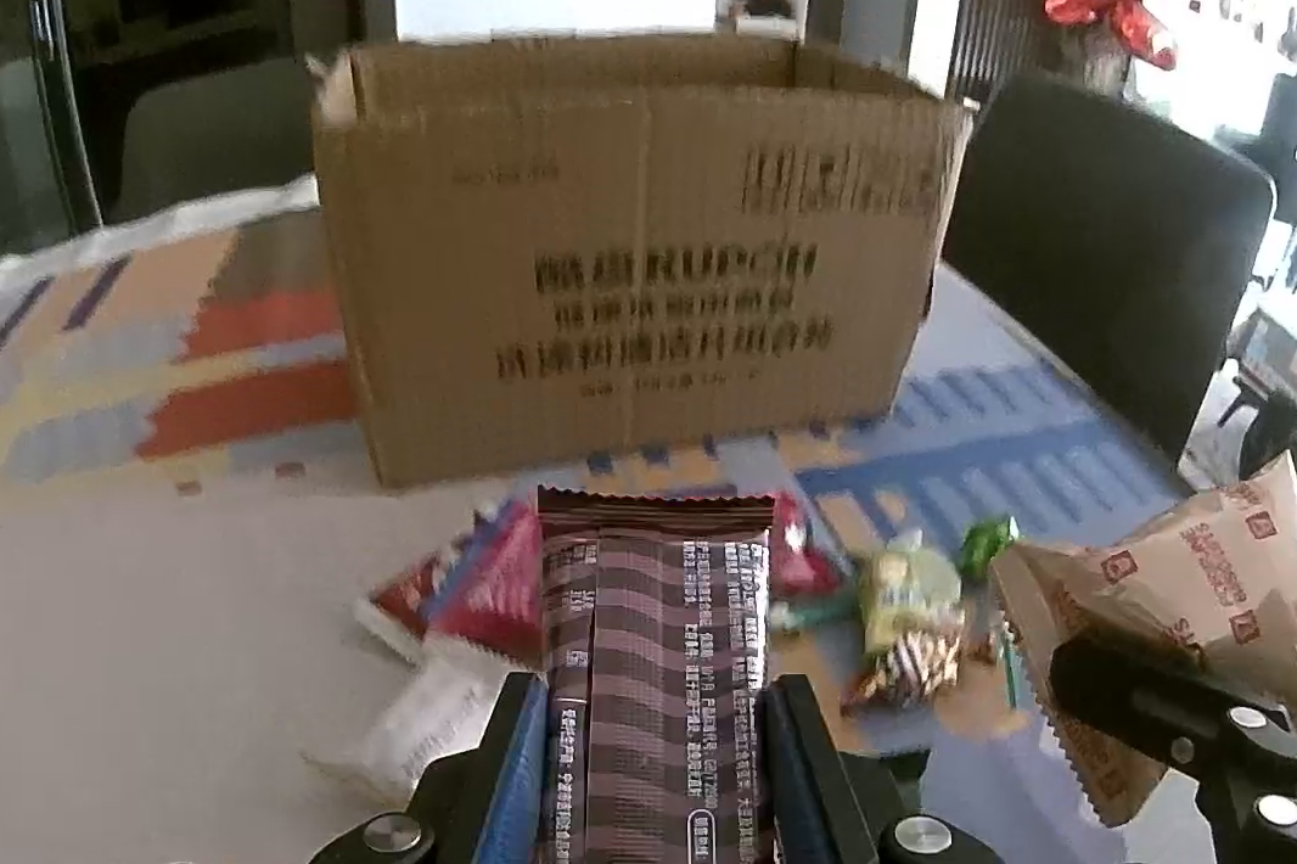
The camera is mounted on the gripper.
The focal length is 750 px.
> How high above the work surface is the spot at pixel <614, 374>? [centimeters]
4.2 centimetres
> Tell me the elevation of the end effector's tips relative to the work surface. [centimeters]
8.2 centimetres
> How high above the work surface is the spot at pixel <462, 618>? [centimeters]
2.0 centimetres
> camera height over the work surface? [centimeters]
19.7 centimetres
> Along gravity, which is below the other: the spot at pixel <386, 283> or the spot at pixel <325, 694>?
The spot at pixel <325, 694>
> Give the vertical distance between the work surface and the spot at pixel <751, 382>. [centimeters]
3.1 centimetres
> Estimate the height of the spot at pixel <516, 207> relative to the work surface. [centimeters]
11.3 centimetres
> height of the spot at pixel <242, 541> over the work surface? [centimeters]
0.0 centimetres
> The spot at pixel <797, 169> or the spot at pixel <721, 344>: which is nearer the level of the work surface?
The spot at pixel <721, 344>
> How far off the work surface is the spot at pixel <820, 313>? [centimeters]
6.1 centimetres
